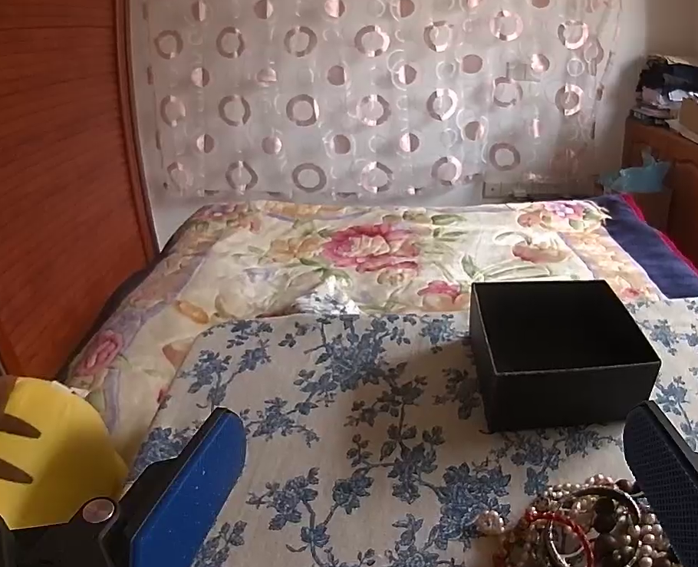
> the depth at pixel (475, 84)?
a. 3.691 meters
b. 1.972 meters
b
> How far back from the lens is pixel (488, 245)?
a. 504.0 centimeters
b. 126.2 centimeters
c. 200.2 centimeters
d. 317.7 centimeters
b
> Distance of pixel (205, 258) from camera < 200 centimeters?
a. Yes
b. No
a
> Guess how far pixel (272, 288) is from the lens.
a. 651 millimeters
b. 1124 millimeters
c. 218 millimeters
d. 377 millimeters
b
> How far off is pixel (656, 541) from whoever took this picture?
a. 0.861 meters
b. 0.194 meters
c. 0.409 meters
b
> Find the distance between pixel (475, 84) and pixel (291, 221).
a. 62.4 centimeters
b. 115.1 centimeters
b
